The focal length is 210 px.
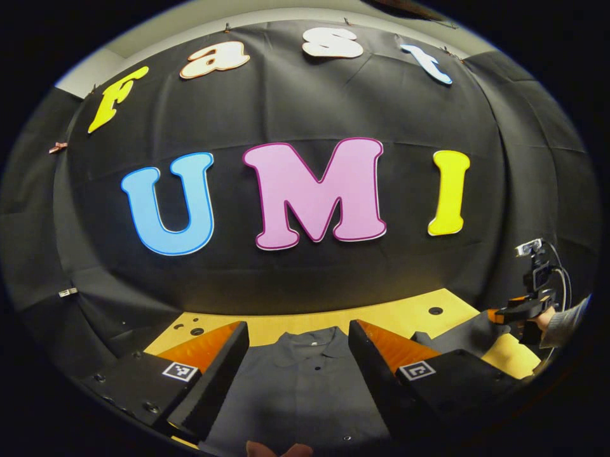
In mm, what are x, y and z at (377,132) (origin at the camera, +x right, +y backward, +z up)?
(195, -467, 292)

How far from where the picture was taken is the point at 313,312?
67.6 centimetres

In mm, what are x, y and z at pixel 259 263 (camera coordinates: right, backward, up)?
(-132, -574, -117)

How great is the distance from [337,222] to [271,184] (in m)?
0.206

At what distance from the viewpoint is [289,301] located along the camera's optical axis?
645mm

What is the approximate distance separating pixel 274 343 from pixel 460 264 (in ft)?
2.412

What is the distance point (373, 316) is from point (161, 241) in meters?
0.746

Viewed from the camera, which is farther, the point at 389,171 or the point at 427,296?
the point at 427,296

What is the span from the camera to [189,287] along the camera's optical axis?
1.977 ft

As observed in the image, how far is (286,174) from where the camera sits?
49.1cm

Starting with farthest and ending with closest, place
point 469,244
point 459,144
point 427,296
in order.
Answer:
point 427,296 → point 469,244 → point 459,144

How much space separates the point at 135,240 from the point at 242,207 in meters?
0.414

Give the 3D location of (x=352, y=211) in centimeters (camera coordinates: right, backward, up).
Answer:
(12.7, -52.5, 5.1)

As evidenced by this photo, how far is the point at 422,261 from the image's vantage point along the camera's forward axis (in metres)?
0.592

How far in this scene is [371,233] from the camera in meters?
0.544

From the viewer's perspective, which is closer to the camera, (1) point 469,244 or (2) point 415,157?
(2) point 415,157

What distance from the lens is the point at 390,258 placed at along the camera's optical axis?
0.581 m

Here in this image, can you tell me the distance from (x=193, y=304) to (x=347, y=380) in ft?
2.026

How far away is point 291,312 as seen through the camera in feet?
2.197

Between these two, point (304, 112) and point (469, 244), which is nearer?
point (304, 112)

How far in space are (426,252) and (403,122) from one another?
0.461m

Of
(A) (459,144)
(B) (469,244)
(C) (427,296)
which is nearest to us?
(A) (459,144)

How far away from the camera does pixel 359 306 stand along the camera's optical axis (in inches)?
25.97
